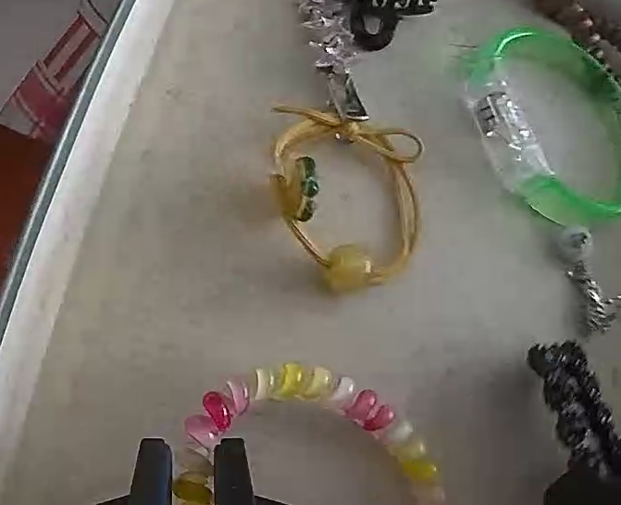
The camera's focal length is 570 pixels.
[request] How far would I have to move to get from the surface at column 220, row 173 to the shallow grey tray @ column 87, row 251 in a straight line? Round it.
[reply] ~4cm
[request] If you stretched a string from the surface at column 15, row 269 straight to the small silver charm @ column 591, row 288, how long would it be? Round it.
[reply] ~17cm
[request] So how far away from us is the surface at column 15, row 269 in this picture? Round it.
[reply] ~11cm
[request] Of the surface at column 594, row 45 and the surface at column 587, row 321, which is a longer way from the camera?
[reply] the surface at column 594, row 45
[request] Would you say the surface at column 608, row 155 or the shallow grey tray @ column 87, row 251 is farther from the camera?
[reply] the surface at column 608, row 155
[request] Distance of the small silver charm @ column 591, row 288 from the lens? Round it.
[reply] ~18cm
